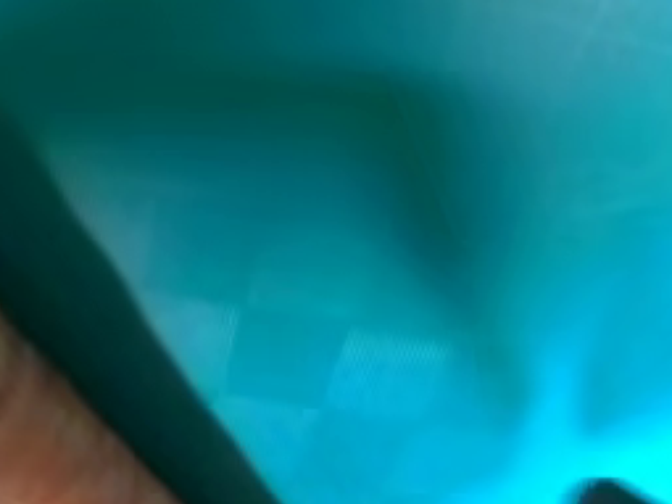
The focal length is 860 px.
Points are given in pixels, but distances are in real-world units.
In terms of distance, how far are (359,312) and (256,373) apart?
0.046ft

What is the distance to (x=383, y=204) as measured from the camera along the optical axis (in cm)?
9.3

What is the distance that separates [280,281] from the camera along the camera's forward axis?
9.5 centimetres

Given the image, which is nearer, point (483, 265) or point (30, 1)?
point (30, 1)

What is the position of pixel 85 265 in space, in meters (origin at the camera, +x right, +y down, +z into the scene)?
(-0.027, 0.001, 0.090)

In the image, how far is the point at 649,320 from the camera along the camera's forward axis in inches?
4.23

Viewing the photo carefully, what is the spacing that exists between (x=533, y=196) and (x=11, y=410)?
5.8cm

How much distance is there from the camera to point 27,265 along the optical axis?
8.9 centimetres

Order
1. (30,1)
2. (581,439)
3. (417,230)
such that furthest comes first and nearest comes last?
(581,439), (417,230), (30,1)

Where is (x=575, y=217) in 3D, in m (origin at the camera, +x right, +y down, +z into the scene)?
(0.026, -0.004, 0.098)

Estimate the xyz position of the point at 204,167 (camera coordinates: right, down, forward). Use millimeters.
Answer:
(-14, -9, 87)

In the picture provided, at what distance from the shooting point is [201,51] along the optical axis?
0.264 feet

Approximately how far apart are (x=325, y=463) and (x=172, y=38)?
0.191ft

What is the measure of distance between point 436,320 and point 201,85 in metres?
0.039

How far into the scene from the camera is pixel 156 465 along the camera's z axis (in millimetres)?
106

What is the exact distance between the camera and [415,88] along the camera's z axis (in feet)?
0.284

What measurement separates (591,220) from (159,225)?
47 millimetres

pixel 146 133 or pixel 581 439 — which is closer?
pixel 146 133

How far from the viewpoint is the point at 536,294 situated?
0.336 ft

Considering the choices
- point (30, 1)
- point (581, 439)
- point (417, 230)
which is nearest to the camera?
point (30, 1)

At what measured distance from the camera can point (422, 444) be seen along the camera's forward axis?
0.112 meters

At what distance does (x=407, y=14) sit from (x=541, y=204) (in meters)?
0.027
